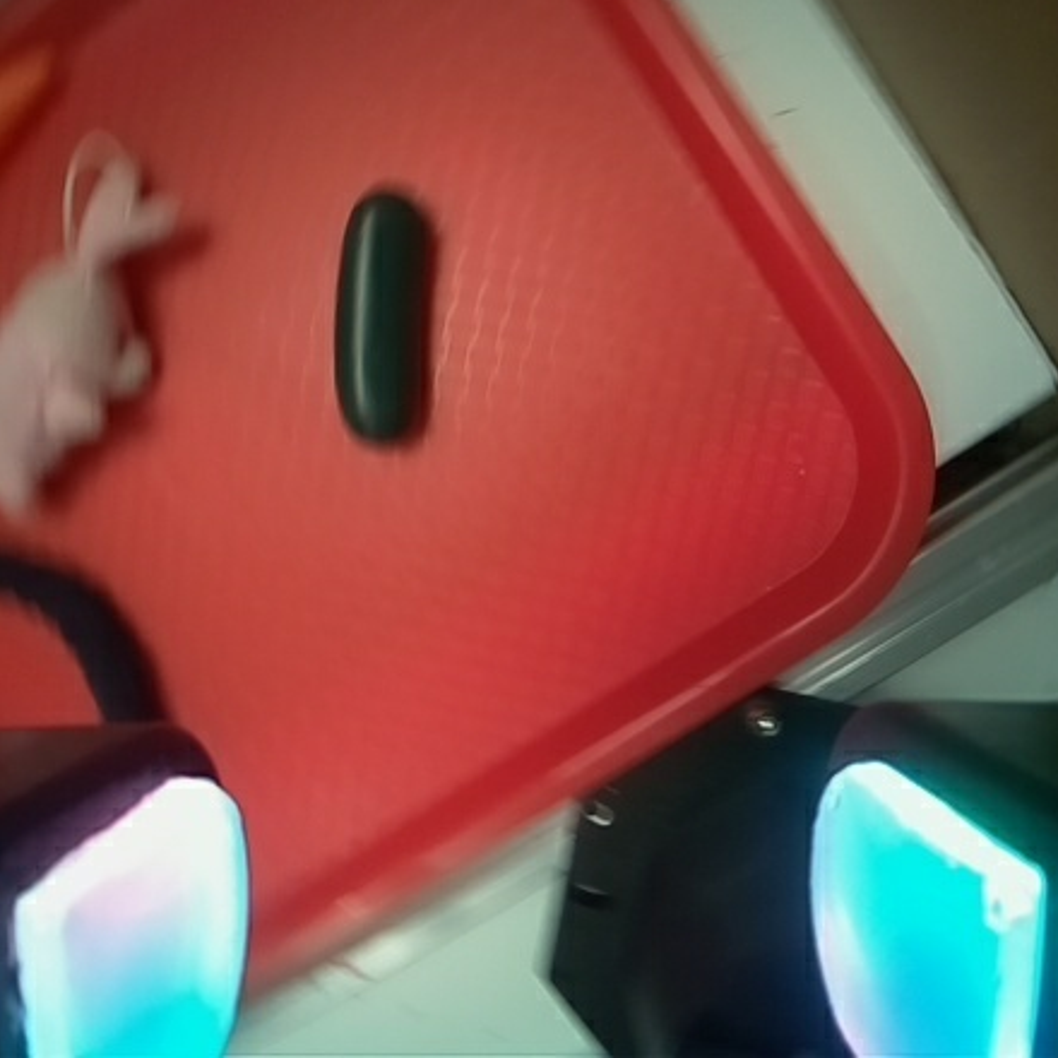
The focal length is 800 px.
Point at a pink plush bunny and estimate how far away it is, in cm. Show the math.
Location: (63, 354)
Edges: (12, 302), (149, 372)
Span in pixels = sqrt((149 - 12)**2 + (372 - 302)**2) = 154 px
Physical span ~ 4.4 cm
Distance from the camera = focal length * physical span / span in pixels = 800 * 4.4 / 154 = 22.9 cm
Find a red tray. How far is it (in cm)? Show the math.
Location: (662, 486)
Edges: (58, 554), (729, 103)
Span in pixels = sqrt((729 - 58)**2 + (554 - 103)**2) = 808 px
Physical span ~ 26.2 cm
Distance from the camera = focal length * physical span / span in pixels = 800 * 26.2 / 808 = 25.9 cm
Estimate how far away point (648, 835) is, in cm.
24.4
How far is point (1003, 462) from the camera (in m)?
0.24
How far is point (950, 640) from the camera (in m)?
0.25
